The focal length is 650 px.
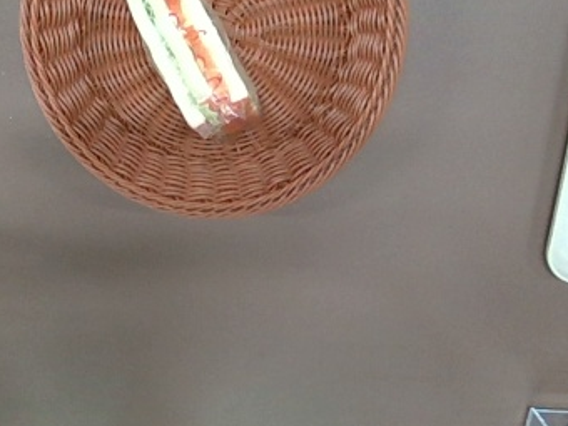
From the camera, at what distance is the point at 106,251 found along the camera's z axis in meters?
0.604

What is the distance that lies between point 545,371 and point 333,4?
1.398ft

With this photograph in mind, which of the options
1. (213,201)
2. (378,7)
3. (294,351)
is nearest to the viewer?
(378,7)

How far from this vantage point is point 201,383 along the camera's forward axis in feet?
2.168

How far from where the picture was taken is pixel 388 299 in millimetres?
643

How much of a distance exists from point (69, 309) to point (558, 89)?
0.490m

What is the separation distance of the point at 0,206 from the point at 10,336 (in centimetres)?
14.0

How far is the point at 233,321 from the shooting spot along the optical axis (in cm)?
63.9

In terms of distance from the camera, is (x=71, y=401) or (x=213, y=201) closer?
(x=213, y=201)

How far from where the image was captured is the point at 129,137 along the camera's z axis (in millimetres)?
552

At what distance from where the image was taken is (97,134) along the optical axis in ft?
1.740

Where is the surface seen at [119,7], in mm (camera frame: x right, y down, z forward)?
(-134, -167, 519)

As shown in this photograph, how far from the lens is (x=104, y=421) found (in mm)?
669

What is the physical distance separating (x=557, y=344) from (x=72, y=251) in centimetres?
48.7

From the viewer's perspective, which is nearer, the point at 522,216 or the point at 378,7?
the point at 378,7

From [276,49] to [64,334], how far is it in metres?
0.347

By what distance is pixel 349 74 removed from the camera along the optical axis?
1.785ft

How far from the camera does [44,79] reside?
49.2 cm

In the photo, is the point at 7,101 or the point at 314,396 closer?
the point at 7,101

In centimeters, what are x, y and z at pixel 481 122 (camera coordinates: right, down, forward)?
(17.0, -7.8, 59.0)

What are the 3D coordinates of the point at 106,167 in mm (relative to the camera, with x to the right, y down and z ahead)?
(-147, -37, 522)

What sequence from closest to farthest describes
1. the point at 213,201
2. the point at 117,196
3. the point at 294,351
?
the point at 213,201
the point at 117,196
the point at 294,351

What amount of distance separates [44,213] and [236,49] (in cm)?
23.4
